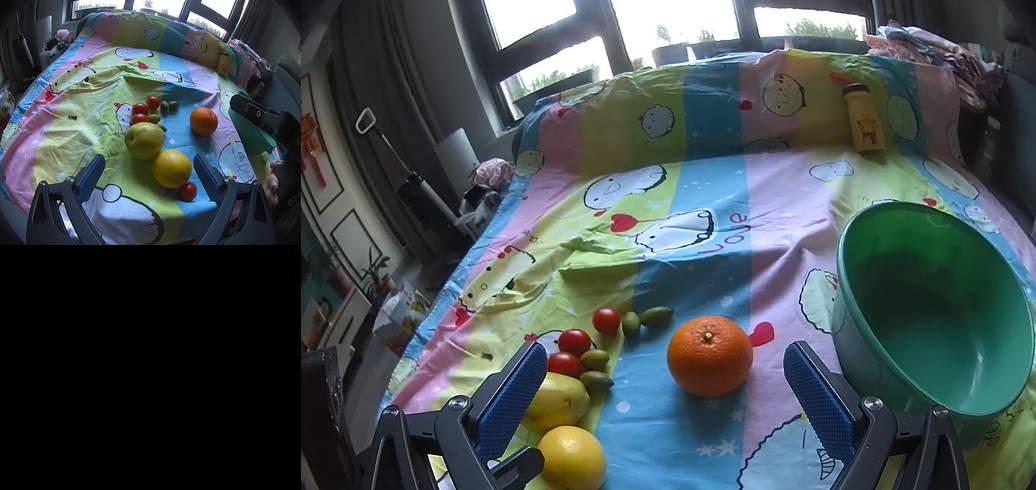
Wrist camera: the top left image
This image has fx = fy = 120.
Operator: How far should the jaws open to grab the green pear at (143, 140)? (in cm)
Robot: 5.5 cm
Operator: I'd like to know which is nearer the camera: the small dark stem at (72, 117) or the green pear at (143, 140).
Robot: the green pear
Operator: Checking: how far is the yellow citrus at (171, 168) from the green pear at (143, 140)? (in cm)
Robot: 4.9 cm
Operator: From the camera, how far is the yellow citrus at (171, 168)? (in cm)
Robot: 13.0 cm
